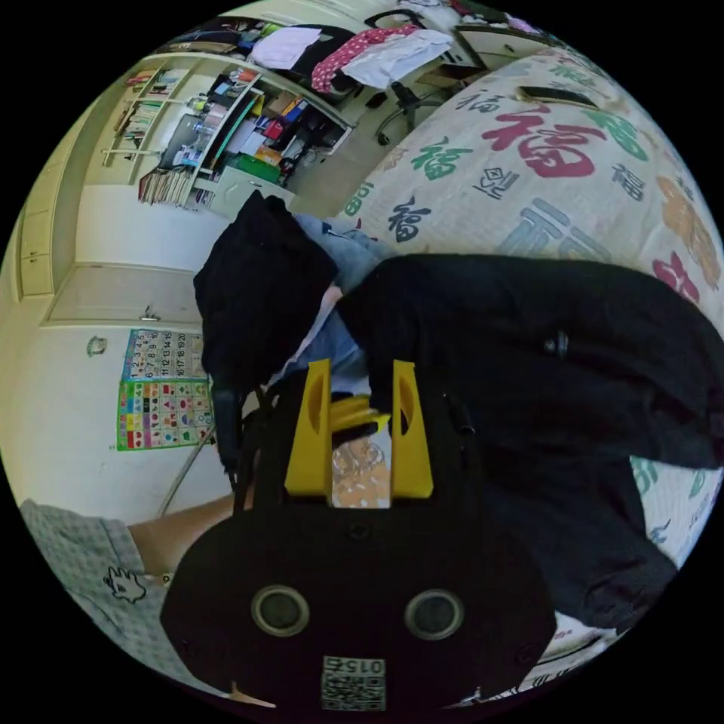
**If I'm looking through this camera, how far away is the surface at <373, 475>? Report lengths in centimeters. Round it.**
31 cm

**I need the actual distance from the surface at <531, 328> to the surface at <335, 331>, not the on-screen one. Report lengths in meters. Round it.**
0.21 m

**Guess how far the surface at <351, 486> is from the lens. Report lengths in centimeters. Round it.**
34 cm

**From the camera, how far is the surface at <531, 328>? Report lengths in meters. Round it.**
0.17 m

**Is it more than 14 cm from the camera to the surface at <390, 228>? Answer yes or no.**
yes

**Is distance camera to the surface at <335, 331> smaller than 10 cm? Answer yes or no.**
no

